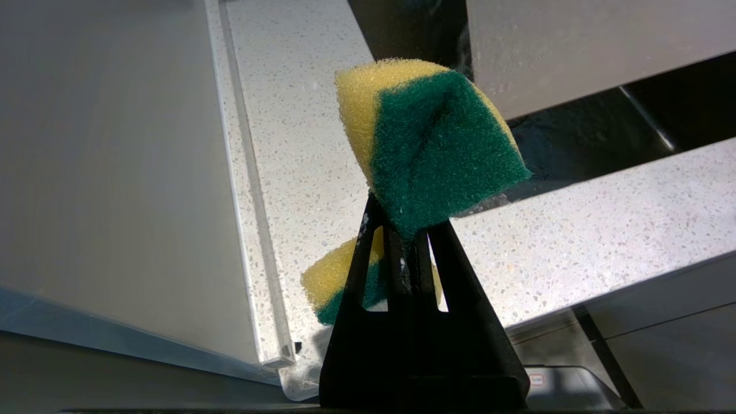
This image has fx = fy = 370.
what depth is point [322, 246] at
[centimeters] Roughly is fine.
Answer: Approx. 32 centimeters.
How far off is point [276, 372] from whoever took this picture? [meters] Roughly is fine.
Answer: Approx. 0.28 meters.
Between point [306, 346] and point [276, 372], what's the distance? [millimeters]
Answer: Approx. 28 millimeters.
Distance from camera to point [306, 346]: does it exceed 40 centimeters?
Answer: No.
